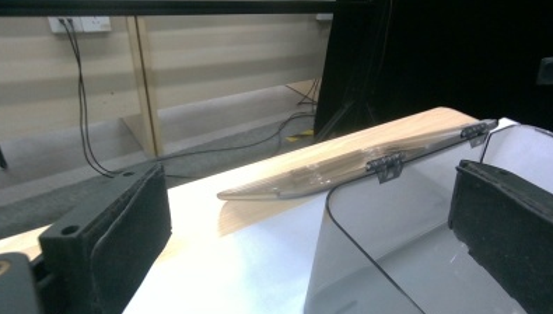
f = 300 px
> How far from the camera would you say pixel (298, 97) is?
2100 millimeters
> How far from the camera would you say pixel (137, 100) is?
1245 millimeters
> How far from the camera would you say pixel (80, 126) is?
1153 millimeters
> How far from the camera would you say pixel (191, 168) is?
1425 millimeters
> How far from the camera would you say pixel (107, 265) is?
63 millimeters
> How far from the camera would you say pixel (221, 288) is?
210 millimeters
